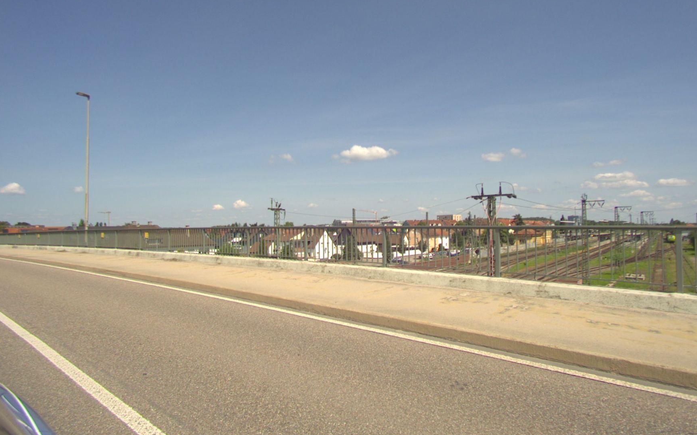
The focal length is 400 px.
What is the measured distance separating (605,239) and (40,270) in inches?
664

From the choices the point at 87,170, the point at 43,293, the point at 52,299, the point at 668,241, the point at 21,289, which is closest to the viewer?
the point at 668,241

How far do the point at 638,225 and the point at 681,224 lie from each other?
1.56 ft

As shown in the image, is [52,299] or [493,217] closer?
[52,299]

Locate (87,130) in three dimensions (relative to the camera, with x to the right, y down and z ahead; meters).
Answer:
(-14.29, -4.64, 21.80)

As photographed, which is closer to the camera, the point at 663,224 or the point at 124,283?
the point at 663,224

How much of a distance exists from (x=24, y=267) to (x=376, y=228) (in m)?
14.9

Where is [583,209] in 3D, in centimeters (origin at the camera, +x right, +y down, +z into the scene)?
(3209, -104, 5501)

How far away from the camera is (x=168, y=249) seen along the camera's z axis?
15.1 m

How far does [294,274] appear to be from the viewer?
32.2 ft

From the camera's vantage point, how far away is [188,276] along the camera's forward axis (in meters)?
9.98

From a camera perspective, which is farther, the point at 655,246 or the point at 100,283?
the point at 100,283

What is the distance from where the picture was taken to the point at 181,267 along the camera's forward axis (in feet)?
41.2

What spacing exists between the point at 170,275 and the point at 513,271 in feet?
26.2

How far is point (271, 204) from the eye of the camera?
37.2 m

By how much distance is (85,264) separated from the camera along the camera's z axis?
14.3m

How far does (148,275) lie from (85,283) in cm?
158

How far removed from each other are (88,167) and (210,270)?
608 inches

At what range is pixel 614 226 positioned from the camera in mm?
5994

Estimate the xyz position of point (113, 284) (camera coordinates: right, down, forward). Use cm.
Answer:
(-584, 163, 993)

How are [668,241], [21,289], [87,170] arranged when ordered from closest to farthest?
1. [668,241]
2. [21,289]
3. [87,170]

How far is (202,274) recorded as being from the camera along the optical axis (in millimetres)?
10363

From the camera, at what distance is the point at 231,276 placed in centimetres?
968
